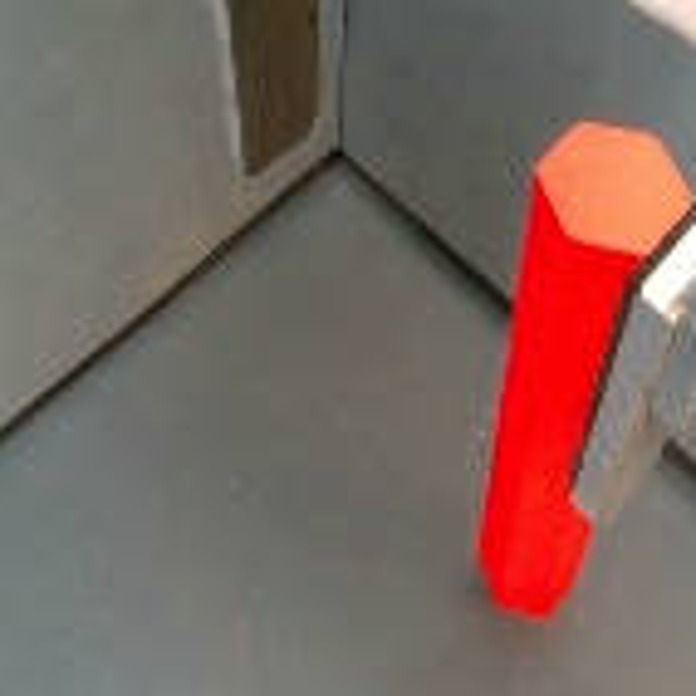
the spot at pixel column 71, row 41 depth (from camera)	364 mm
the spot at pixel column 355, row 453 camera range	344 mm
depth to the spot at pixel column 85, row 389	367 mm
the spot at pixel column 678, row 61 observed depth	336 mm
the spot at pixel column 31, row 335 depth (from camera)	356 mm
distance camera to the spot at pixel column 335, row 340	378 mm
